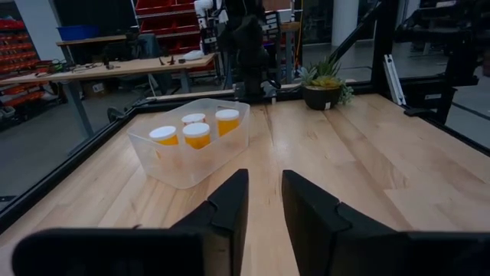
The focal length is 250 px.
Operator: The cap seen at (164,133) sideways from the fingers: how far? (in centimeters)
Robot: It comes to 15.2 centimeters to the left.
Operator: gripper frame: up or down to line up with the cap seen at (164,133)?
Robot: For pointing at the cap seen at (164,133), the required vertical shift in the gripper's frame is down.
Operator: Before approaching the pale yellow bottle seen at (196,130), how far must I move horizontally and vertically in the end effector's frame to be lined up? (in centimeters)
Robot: Move the gripper 9.7 centimeters to the left and 7.2 centimeters down.
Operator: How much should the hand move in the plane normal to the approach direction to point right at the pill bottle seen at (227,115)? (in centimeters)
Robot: The sideways and vertical offset from the gripper's axis to the pill bottle seen at (227,115) is 4.9 centimeters to the left and 5.9 centimeters down.
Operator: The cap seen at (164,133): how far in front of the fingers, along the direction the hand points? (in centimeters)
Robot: Estimated 30.2 centimeters.
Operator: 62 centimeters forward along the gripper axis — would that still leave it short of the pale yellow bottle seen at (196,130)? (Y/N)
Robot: N
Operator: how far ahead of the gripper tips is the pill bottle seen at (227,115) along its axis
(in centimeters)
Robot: Around 35.6 centimeters to go.
